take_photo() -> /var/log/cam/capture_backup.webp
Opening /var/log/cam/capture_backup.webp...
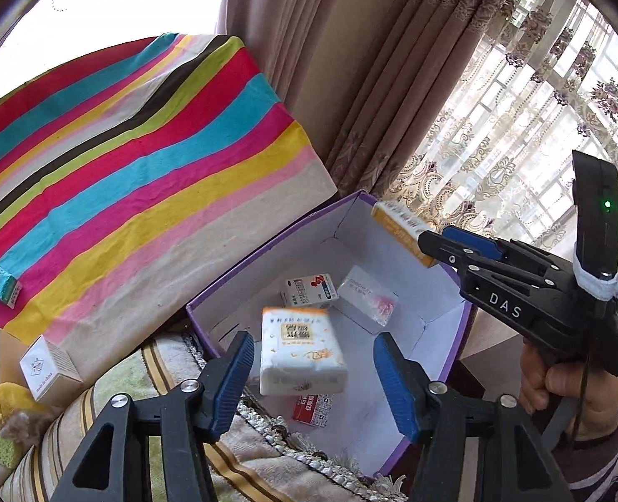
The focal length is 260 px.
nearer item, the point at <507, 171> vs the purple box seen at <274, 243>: The purple box seen at <274, 243>
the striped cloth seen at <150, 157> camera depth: 30.1 cm
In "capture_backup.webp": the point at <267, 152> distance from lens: 36.4 cm
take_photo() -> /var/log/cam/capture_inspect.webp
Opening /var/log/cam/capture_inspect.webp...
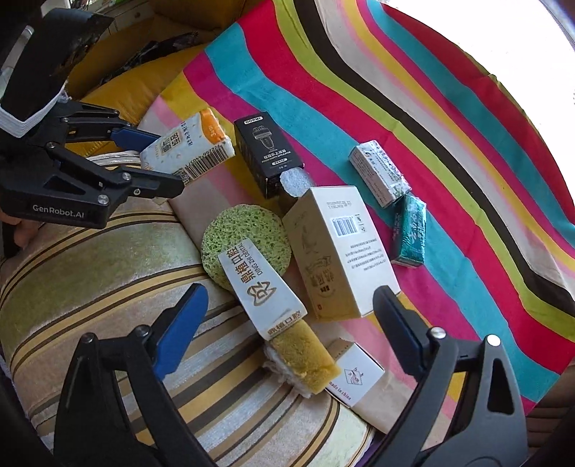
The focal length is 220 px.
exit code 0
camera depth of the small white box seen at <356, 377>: 12.7 cm
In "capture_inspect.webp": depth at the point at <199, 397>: 9.4 cm
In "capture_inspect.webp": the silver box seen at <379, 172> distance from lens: 21.3 cm
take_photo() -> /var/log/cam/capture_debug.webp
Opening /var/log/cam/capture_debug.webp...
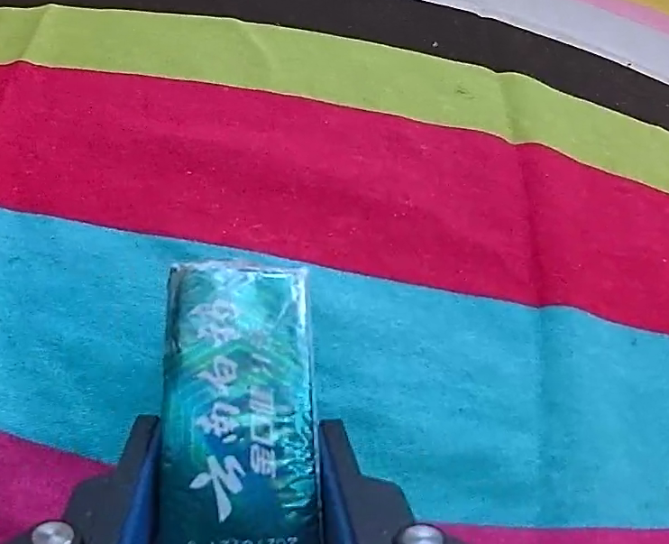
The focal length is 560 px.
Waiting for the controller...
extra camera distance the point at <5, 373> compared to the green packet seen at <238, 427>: 2.1 cm
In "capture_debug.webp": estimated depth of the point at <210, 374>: 10.3 cm
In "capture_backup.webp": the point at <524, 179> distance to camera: 65.6 cm
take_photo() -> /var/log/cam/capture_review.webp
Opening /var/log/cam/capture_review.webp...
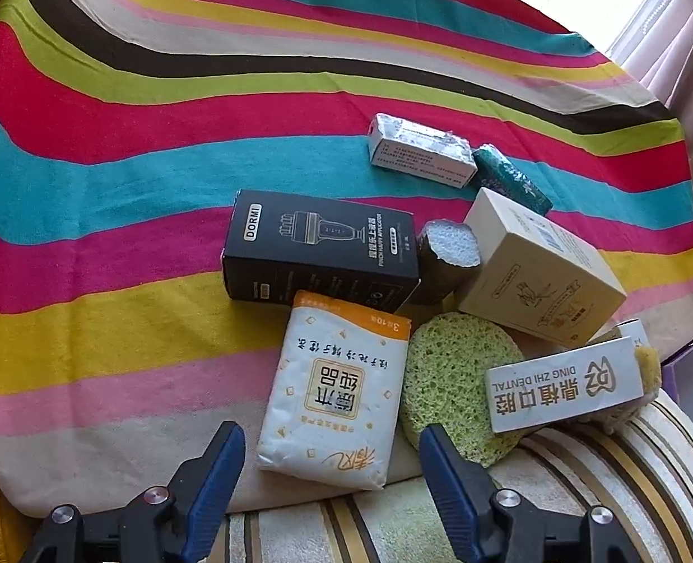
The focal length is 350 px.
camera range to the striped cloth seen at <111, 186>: 17.7 cm
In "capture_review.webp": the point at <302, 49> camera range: 31.4 cm
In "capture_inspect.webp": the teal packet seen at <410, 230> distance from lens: 19.1 cm
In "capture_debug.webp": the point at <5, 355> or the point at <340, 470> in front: The point at <340, 470>
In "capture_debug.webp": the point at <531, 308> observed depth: 15.8 cm
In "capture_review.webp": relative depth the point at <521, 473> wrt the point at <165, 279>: -2.6 cm
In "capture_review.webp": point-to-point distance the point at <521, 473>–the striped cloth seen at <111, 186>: 28.3 cm
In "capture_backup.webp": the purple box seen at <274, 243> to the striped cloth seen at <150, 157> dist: 23.3 cm
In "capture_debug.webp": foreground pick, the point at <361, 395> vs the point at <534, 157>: The point at <361, 395>
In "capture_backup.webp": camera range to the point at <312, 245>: 39.9 cm
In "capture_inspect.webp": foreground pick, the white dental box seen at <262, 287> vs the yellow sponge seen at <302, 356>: The yellow sponge
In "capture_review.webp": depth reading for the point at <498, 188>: 22.9 cm
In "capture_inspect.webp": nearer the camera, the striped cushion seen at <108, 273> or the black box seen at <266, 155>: The striped cushion
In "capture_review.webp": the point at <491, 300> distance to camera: 16.1 cm
